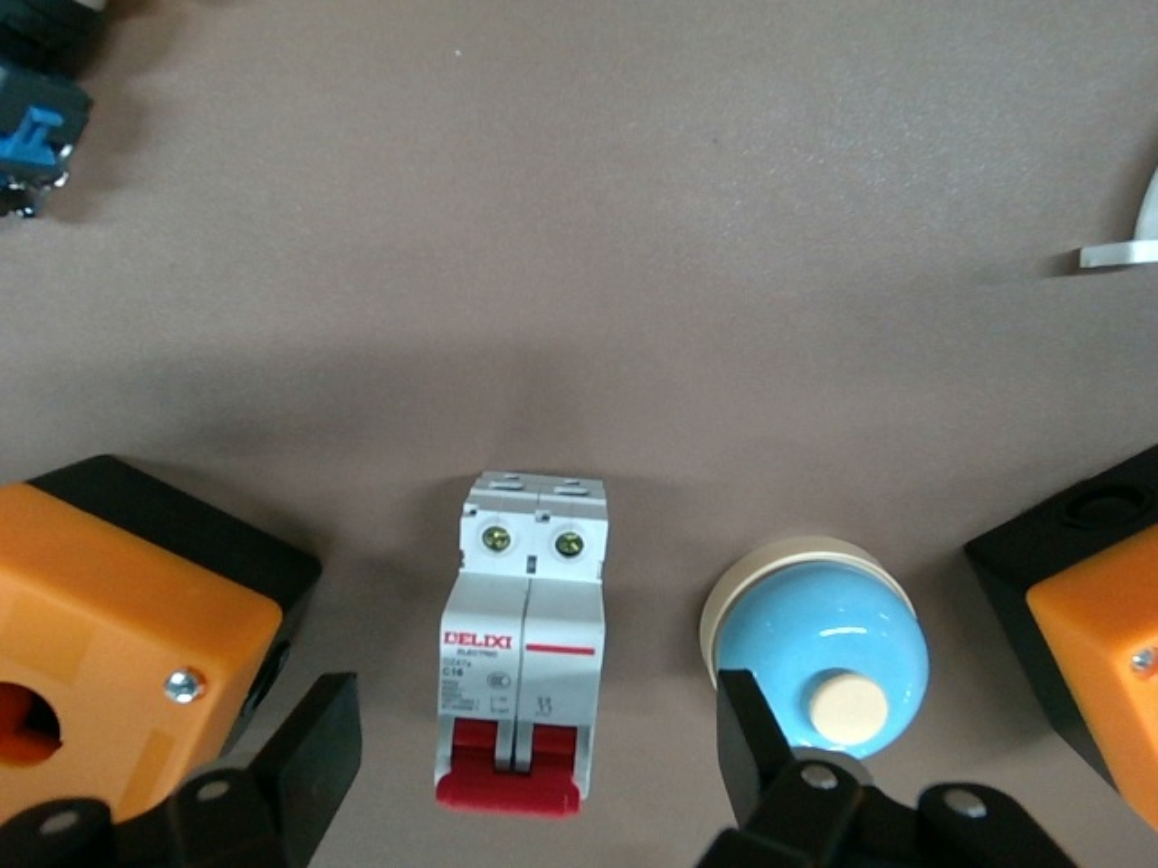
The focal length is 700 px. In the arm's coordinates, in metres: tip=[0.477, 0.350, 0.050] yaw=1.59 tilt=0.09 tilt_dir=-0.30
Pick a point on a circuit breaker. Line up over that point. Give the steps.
Circuit breaker: pixel (525, 642)
Spot straight below the gripper: (537, 691)
Offset right in the picture ≈ -0.002 m
Offset up in the picture ≈ 0.017 m
Picture right, in the arm's axes = (cos(yaw), sin(yaw)) = (cos(1.59), sin(1.59)) = (-0.019, 1.000)
Picture up, in the arm's axes = (-sin(yaw), cos(yaw)) = (-1.000, -0.019)
Move = offset right × picture right + offset up × picture up = -0.002 × (-0.019, 1.000) + 0.017 × (-1.000, -0.019) = (-0.017, -0.002) m
Goal = tip + move = (0.477, 0.350) + (-0.017, -0.002) = (0.460, 0.348) m
Distance to move = √((-0.017)² + (-0.002)²) = 0.017 m
Lined up before moving (within 0.02 m)? 0.017 < 0.02, so yes
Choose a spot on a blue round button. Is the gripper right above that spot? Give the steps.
Blue round button: pixel (813, 651)
Spot straight below the gripper: (537, 691)
Offset right in the picture ≈ 0.070 m
Offset up in the picture ≈ -0.001 m
Picture right, in the arm's axes = (cos(yaw), sin(yaw)) = (cos(1.59), sin(1.59)) = (-0.019, 1.000)
Picture up, in the arm's axes = (-sin(yaw), cos(yaw)) = (-1.000, -0.019)
Move = offset right × picture right + offset up × picture up = 0.070 × (-0.019, 1.000) + (-0.001) × (-1.000, -0.019) = (0.000, 0.070) m
Goal = tip + move = (0.477, 0.350) + (0.000, 0.070) = (0.477, 0.420) m
Distance to move = √(0.000² + 0.070²) = 0.070 m
Lined up (within 0.02 m)? 0.070 ≥ 0.02, so no
